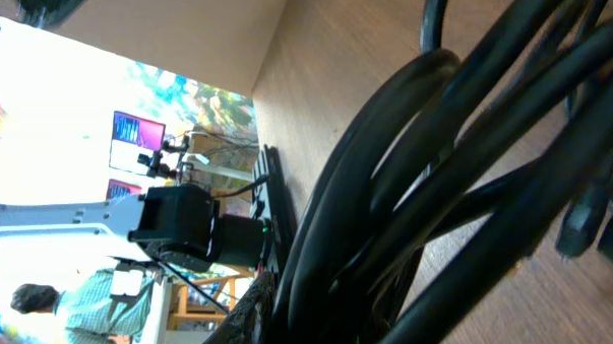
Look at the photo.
> Find the depth of pixel x=388, y=134.
Options: 0.02 meters | 0.04 meters | 0.07 meters
0.07 meters
> Tell me: pixel x=132, y=185 or pixel x=5, y=66, which is nearer the camera?
Options: pixel x=132, y=185 | pixel x=5, y=66
pixel x=5, y=66
> Estimate the camera's range to pixel x=325, y=139.
Options: 0.41 meters | 0.28 meters
0.41 meters
> depth of pixel x=543, y=245
Options: 0.16 meters | 0.24 meters | 0.37 meters
0.16 meters
> If I drew a straight line from pixel x=235, y=182 to pixel x=80, y=60, how long would it be?
Options: 0.33 meters | 1.27 meters | 0.64 meters | 2.51 meters
1.27 meters
> How far does pixel x=80, y=60 lie from the point of view of this shot?
Options: 6.09 meters | 2.14 meters | 3.61 meters | 10.27 meters
2.14 meters
> Pixel x=235, y=182 is how far from the camera?
Options: 2.44 meters | 5.18 meters
2.44 meters
